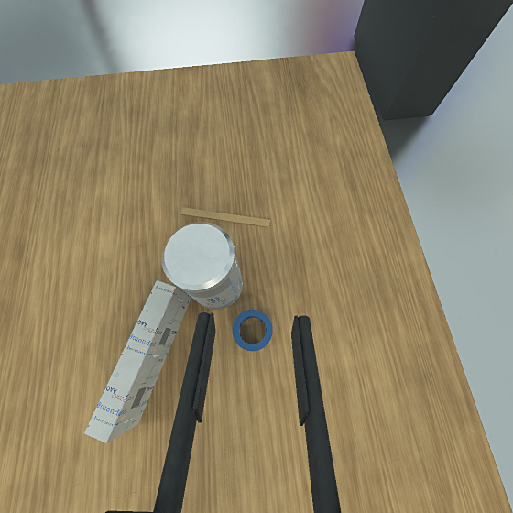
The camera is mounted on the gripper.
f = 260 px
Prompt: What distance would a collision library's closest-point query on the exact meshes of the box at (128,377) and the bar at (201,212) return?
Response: 4.4in

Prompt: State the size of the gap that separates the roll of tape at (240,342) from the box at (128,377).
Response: 2.6in

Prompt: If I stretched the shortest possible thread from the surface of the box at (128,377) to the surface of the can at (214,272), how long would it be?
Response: 0.2in

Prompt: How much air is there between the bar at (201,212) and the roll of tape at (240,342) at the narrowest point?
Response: 4.7in

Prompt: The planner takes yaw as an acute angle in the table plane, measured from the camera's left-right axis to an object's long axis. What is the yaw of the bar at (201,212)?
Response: 10 degrees

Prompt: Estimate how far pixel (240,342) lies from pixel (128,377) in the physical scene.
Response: 4.6in

